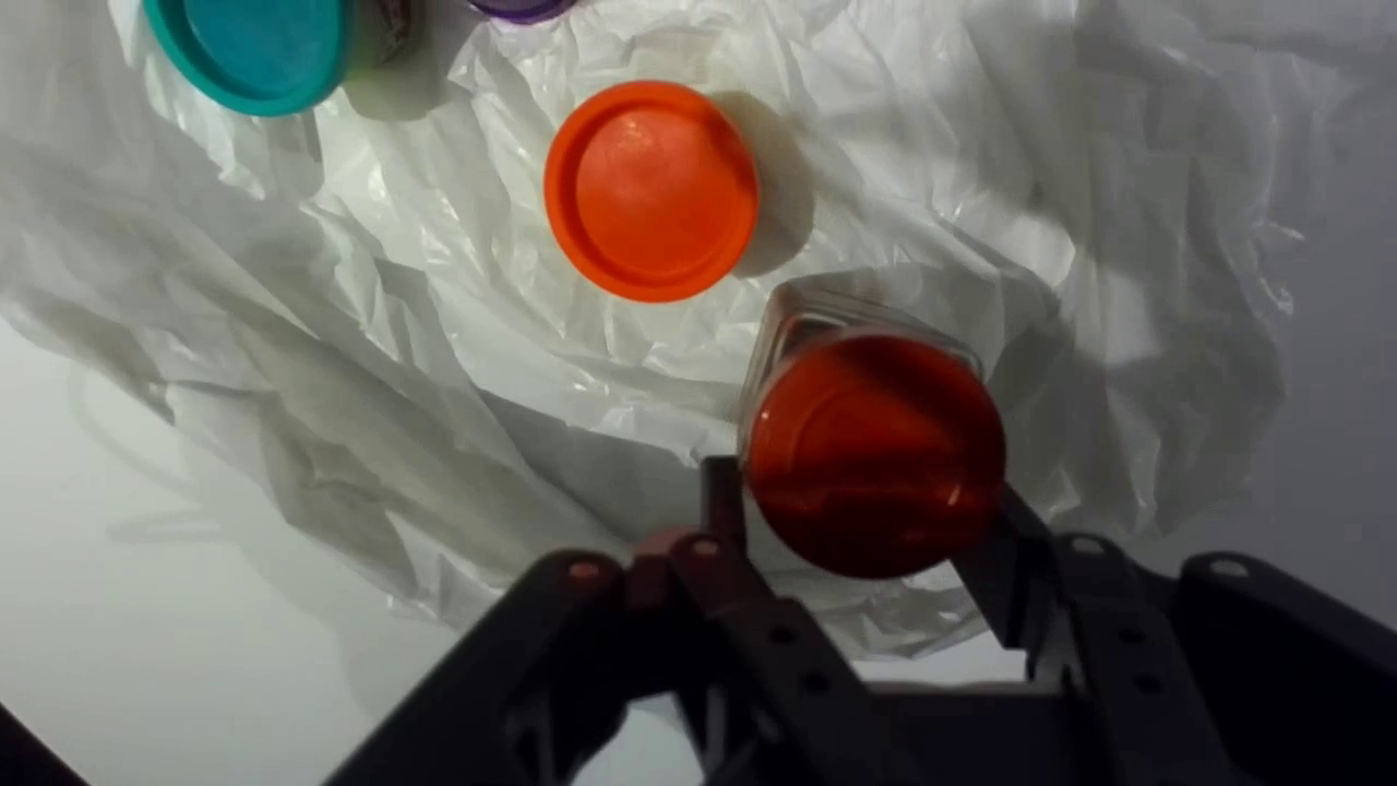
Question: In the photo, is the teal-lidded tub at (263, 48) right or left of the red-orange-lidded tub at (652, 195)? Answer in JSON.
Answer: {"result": "left"}

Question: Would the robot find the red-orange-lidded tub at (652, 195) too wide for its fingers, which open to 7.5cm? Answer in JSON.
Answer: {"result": false}

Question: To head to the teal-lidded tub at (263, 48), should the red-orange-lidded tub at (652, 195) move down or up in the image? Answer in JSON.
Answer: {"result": "up"}

